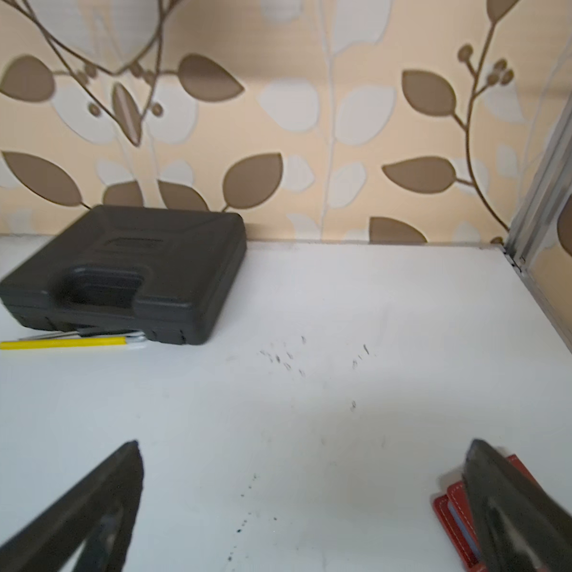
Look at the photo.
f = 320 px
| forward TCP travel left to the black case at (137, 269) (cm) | 26.6 |
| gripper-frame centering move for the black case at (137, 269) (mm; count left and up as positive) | (186, -64) |
